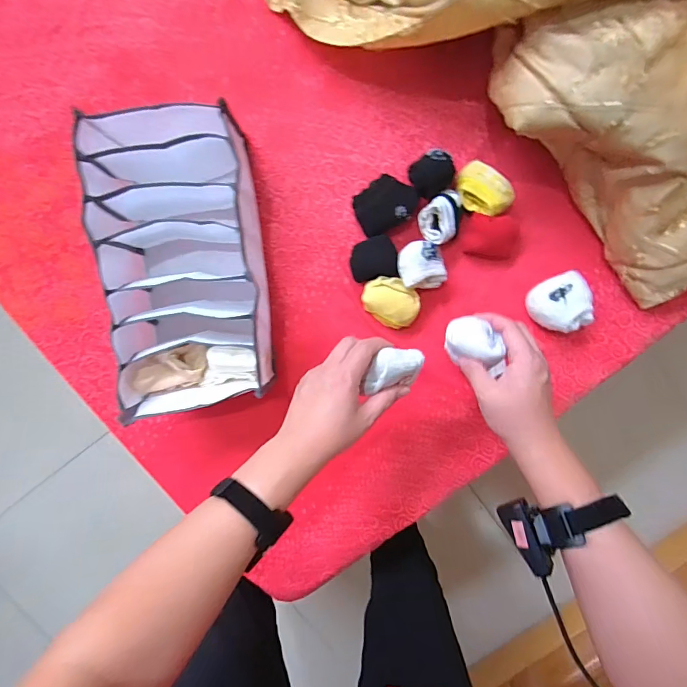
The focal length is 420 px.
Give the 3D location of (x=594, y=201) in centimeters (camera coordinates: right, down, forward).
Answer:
(34.6, -19.5, 57.8)

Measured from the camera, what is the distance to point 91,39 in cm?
57.5

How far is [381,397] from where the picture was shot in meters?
0.448

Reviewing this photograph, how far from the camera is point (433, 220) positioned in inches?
22.55

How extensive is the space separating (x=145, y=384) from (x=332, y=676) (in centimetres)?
111.7

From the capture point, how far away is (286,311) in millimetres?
617

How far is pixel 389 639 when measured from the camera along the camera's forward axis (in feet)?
2.053

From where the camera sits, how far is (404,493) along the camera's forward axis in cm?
65.2

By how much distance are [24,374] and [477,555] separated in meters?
1.429

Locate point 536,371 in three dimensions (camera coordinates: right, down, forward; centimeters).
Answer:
(19.3, 2.8, 41.9)

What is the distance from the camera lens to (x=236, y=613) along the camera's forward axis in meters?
0.600

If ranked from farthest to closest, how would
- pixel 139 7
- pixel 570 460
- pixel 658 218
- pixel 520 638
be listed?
pixel 520 638
pixel 139 7
pixel 658 218
pixel 570 460

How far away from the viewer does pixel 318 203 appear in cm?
60.6

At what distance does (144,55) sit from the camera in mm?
580

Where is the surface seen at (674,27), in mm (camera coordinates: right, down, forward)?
(334, -319, 422)

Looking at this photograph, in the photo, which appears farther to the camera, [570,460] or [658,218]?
[658,218]

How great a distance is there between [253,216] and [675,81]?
0.488 metres

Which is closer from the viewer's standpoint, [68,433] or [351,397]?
[351,397]

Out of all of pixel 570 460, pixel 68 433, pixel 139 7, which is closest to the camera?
pixel 570 460

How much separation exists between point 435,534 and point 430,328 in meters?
0.826

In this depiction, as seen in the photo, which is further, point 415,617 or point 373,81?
point 415,617

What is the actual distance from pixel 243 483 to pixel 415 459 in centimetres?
33.9

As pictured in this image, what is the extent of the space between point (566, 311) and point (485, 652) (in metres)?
1.013
